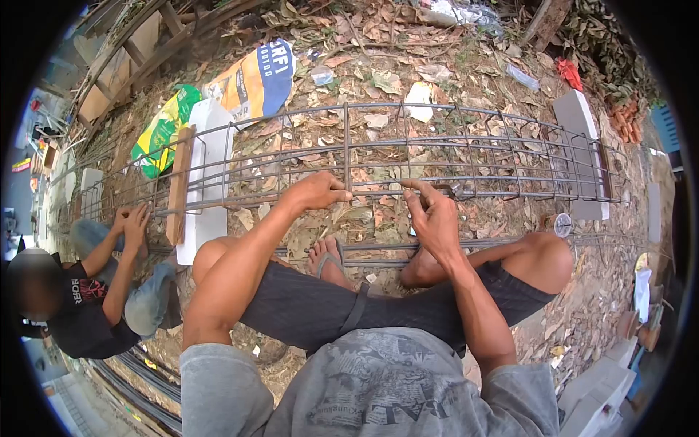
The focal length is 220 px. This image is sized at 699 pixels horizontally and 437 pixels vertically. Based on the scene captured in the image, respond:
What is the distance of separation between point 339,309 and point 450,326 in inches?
9.60

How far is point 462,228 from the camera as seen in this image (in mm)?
695

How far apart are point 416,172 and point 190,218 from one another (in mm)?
742

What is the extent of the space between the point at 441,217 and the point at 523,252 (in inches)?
7.74

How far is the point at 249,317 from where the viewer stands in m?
0.395

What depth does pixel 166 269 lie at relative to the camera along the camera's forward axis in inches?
23.72

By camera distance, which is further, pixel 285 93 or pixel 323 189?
pixel 285 93

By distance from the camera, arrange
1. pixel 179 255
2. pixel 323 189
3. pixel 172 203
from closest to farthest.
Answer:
pixel 323 189 < pixel 172 203 < pixel 179 255

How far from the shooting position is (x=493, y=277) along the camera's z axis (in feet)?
1.165

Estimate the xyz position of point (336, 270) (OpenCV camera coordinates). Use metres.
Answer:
(-0.032, 0.120, 0.678)

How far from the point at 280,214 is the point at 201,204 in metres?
0.421

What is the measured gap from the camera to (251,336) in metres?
0.738

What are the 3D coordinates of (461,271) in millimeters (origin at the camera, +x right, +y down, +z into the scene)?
(184, 65, 322)

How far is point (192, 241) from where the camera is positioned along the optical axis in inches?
22.33

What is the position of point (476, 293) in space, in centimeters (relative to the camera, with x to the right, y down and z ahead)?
(21.4, 10.4, 31.6)

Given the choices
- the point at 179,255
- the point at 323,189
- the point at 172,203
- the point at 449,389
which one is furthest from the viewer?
the point at 179,255

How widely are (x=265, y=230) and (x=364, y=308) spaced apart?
274 millimetres

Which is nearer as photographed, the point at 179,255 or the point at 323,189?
the point at 323,189

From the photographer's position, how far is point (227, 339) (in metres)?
0.259

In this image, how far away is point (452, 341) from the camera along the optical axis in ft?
1.357

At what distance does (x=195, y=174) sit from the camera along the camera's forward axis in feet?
1.879

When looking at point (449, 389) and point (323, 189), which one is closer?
point (449, 389)

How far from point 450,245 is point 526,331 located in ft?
2.654
